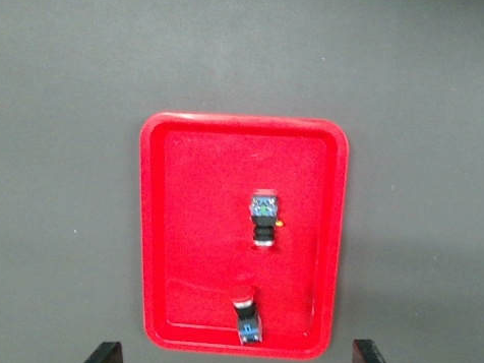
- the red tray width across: 0.265 m
